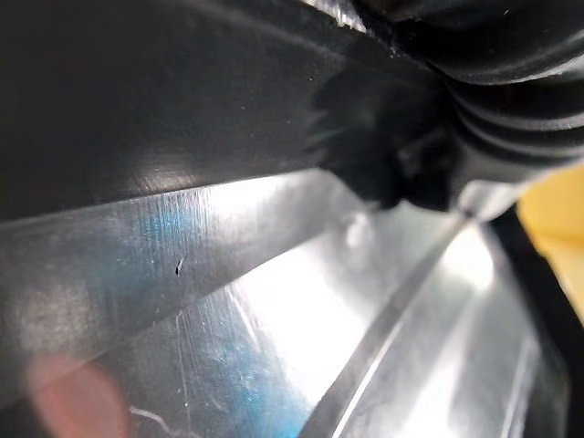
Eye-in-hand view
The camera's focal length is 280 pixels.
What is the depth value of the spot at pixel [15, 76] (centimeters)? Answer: The camera is 7cm from the spot at pixel [15, 76].
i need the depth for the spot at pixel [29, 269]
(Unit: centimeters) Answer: Maybe 10cm.
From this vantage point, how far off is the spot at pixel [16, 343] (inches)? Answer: It's about 4in away.
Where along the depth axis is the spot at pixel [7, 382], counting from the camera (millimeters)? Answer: Close to 89mm.
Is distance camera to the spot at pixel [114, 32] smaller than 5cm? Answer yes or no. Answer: No
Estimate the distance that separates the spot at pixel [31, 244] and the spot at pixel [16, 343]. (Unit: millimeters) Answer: Looks like 35mm.
